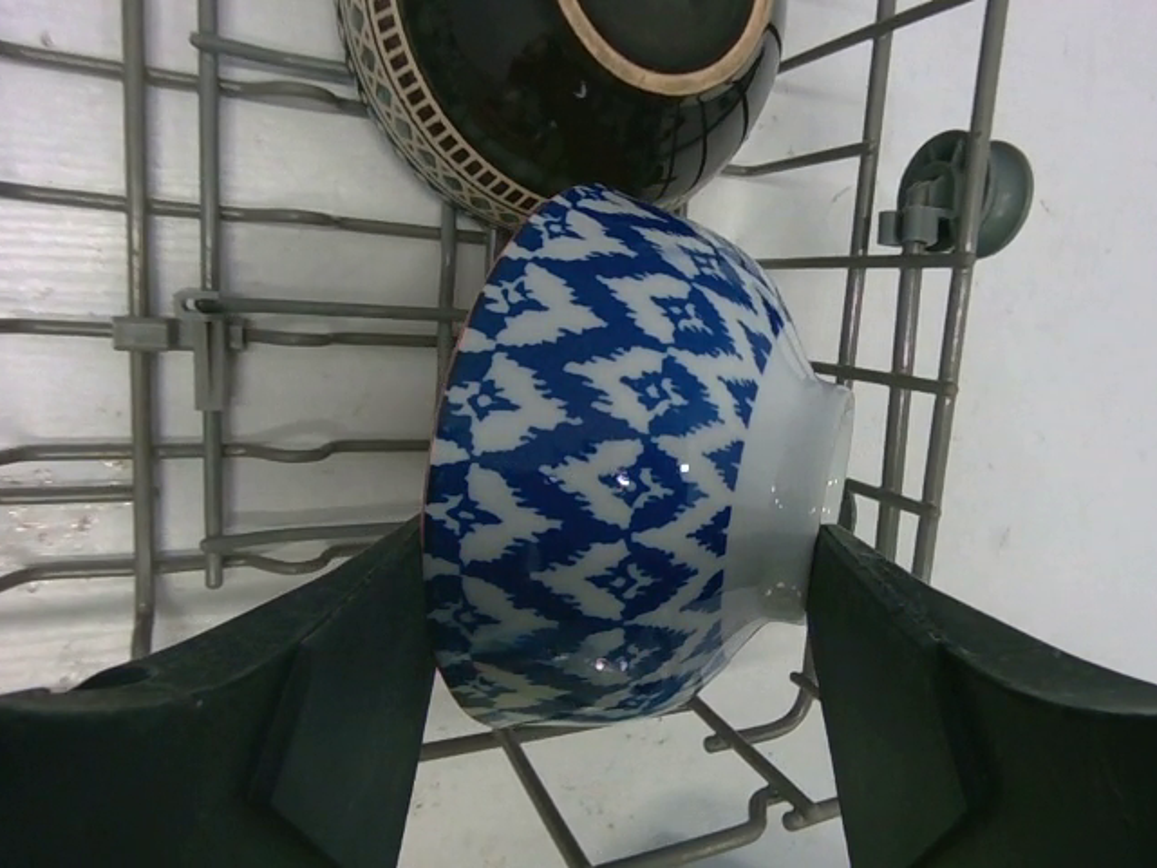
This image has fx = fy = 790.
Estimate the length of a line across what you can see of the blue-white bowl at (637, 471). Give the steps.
Actual size ≈ 9.1 cm
Edge pixels: (550, 721), (712, 234)
Apparent size = √((712 − 550)² + (721 − 234)²) = 513 px
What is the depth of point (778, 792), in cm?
19.1
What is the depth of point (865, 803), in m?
0.103
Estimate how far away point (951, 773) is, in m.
0.076
